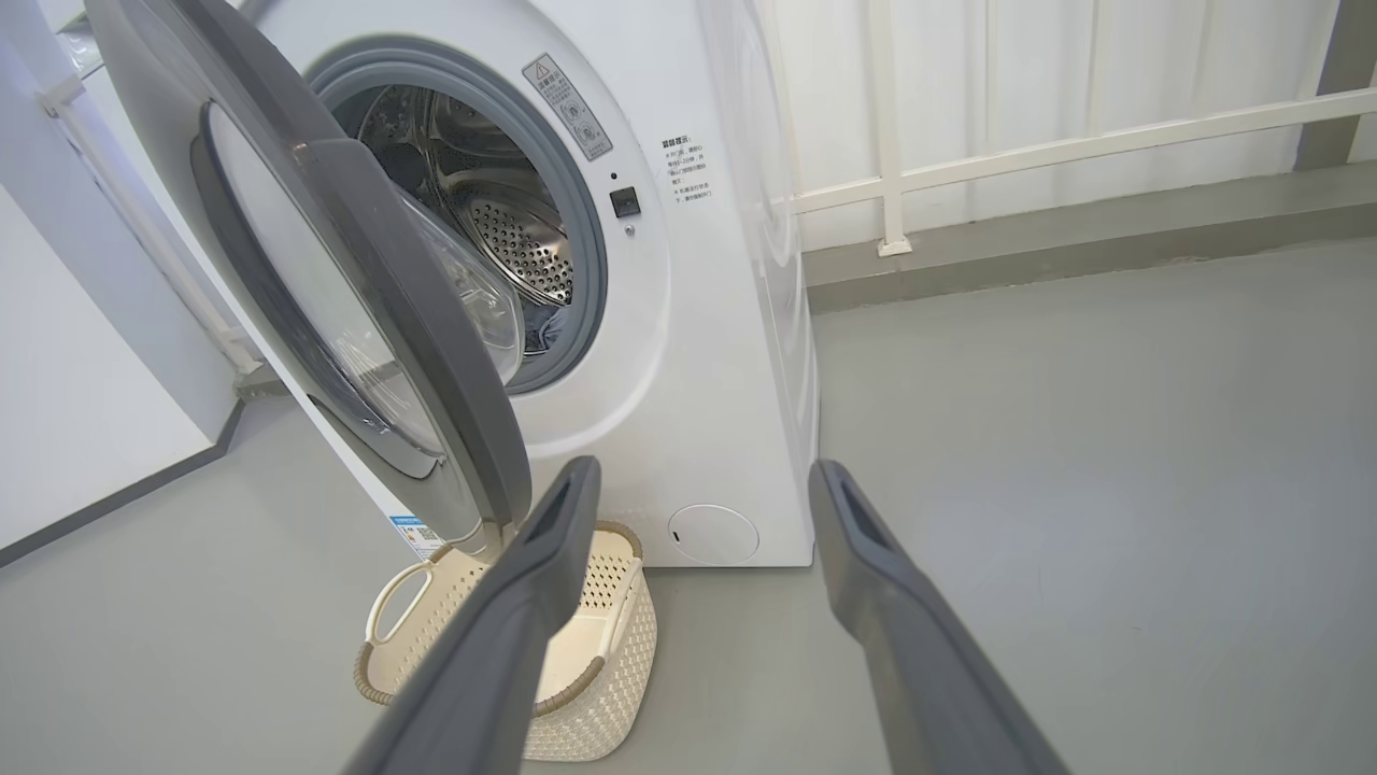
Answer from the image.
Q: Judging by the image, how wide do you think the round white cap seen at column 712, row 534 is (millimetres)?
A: 96 mm
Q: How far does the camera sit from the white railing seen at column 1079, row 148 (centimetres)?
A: 96.9 cm
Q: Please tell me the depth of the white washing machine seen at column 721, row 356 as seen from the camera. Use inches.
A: 18.4 in
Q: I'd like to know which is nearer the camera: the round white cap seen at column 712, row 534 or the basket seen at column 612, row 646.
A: The basket
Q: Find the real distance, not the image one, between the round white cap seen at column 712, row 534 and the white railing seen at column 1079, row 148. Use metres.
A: 1.000 m
